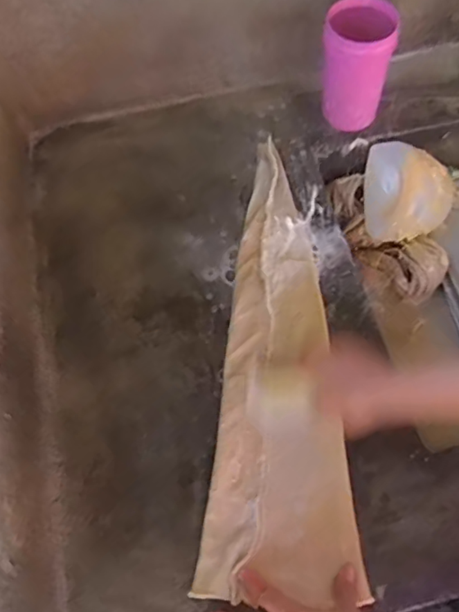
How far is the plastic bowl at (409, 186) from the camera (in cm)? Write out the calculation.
Opposite edges: (399, 141), (399, 241)
Real size ≈ 14.5 cm
Size in the image = 241 - 141 = 100 px
Focal length ≈ 540 px
Depth = focal length * real size / size in the image = 540 * 14.5 / 100 = 78.3 cm
